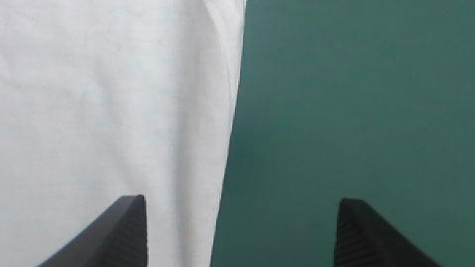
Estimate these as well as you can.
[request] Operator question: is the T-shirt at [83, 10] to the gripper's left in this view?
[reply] yes
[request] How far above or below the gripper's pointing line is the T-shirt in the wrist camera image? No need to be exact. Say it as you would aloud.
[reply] up: four centimetres
